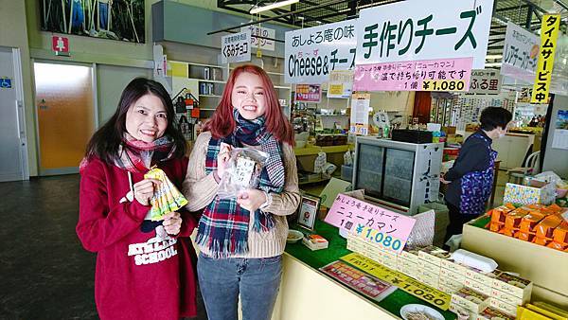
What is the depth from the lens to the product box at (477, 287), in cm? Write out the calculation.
Edge pixels: (462, 283), (491, 287)
Physical size across the view ≈ 11.2 cm
Size in the image = √((491 - 462)² + (287 - 283)²) = 29 px
Focal length ≈ 340 px
Depth = focal length × physical size / size in the image = 340 × 11.2 / 29 = 131.3 cm
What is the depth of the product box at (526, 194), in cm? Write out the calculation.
Edge pixels: (503, 193), (556, 195)
Physical size across the view ≈ 35.1 cm
Size in the image = √((556 - 503)² + (195 - 193)²) = 53 px
Depth = focal length × physical size / size in the image = 340 × 35.1 / 53 = 225.2 cm
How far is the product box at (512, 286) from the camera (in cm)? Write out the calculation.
Edge pixels: (493, 277), (531, 293)
Physical size across the view ≈ 14.8 cm
Size in the image = √((531 - 493)² + (293 - 277)²) = 41 px
Depth = focal length × physical size / size in the image = 340 × 14.8 / 41 = 122.7 cm
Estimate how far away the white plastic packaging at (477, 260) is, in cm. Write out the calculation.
Edge pixels: (450, 253), (496, 268)
Physical size across the view ≈ 19.2 cm
Size in the image = √((496 - 450)² + (268 - 253)²) = 48 px
Depth = focal length × physical size / size in the image = 340 × 19.2 / 48 = 136.0 cm
